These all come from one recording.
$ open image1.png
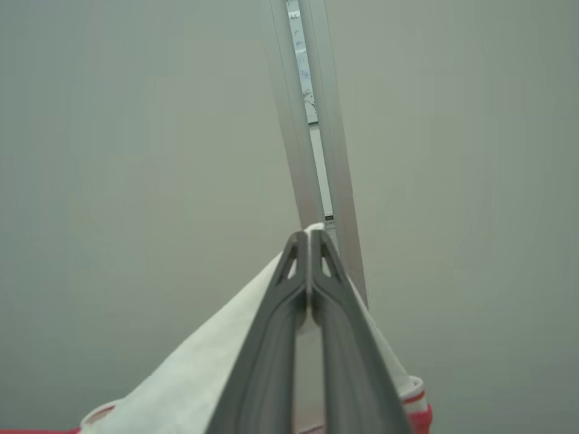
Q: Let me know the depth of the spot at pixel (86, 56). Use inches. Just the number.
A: 17.6
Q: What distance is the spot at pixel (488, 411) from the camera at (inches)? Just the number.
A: 19.1
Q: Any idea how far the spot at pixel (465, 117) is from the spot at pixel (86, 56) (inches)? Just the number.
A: 21.8
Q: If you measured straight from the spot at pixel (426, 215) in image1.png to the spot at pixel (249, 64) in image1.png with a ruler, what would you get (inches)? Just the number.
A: 12.8
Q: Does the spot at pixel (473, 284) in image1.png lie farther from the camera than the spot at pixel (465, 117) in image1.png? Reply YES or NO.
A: YES.
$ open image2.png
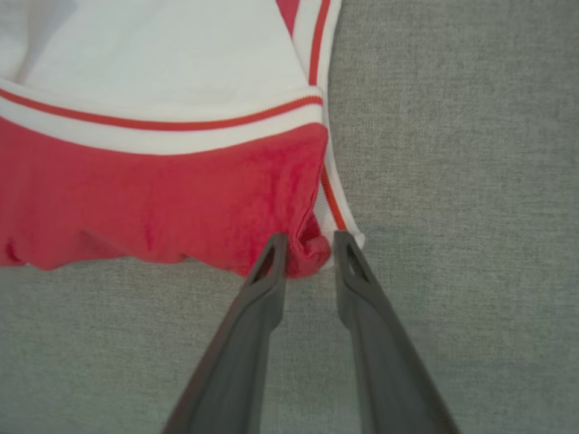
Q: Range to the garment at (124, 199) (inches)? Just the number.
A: 4.9
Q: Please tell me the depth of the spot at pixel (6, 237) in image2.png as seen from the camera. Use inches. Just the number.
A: 5.1
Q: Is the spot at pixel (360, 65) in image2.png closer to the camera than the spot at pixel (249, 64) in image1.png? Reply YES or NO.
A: YES.
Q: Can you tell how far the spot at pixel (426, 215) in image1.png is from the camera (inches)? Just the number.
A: 16.4
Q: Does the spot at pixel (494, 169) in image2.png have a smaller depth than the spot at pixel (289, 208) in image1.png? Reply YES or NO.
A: YES.
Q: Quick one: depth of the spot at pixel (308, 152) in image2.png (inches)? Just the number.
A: 4.4
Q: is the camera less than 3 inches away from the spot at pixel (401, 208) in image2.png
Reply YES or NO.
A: NO.
